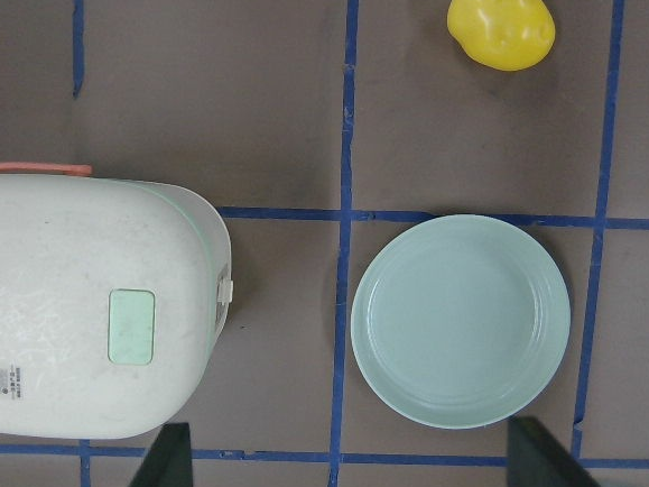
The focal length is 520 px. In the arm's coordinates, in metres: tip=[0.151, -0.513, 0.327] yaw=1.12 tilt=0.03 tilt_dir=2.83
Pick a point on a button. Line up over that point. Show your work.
Button: pixel (133, 327)
Spot straight below the gripper: (323, 281)
Gap right in the picture ≈ -0.114 m
Gap up in the picture ≈ 0.002 m
Picture right, in the arm's axes = (cos(yaw), sin(yaw)) = (cos(1.12), sin(1.12)) = (0.436, 0.900)
Picture up, in the arm's axes = (-sin(yaw), cos(yaw)) = (-0.900, 0.436)
Move = gap right × picture right + gap up × picture up = -0.114 × (0.436, 0.900) + 0.002 × (-0.900, 0.436) = (-0.052, -0.102) m
New position = tip + move = (0.151, -0.513) + (-0.052, -0.102) = (0.099, -0.615) m
Distance to move = √((-0.052)² + (-0.102)²) = 0.114 m
Lined up before moving (within 0.02 m)? 0.114 ≥ 0.02, so no
